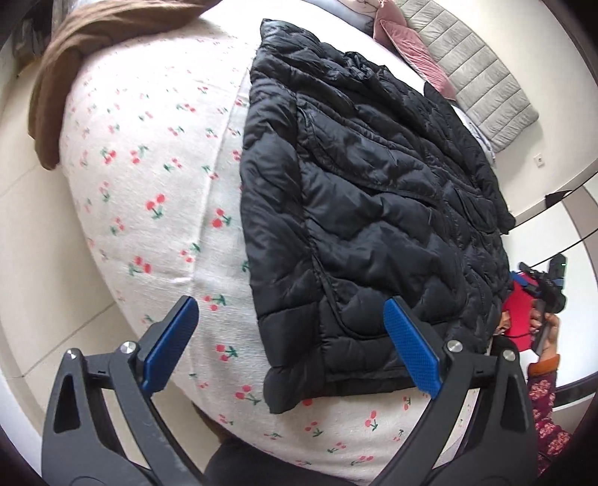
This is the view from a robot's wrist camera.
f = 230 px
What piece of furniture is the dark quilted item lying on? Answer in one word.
Bed

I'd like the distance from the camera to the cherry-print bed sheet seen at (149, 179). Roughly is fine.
12 centimeters

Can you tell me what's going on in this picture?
A black quilted garment is spread out on a bed with a cherry-patterned sheet, with two blue-padded gripper fingers in front and a person's hand holding a device at the right.

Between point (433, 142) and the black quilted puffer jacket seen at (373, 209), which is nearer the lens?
the black quilted puffer jacket seen at (373, 209)

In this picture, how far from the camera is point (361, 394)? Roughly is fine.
12 centimeters

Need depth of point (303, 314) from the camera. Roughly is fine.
12 centimeters

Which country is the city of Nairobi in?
Nairobi is in Kenya.

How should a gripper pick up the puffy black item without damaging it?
Pinch a fold near its edge gently and lift slowly so the thin fabric doesn't snag or tear.

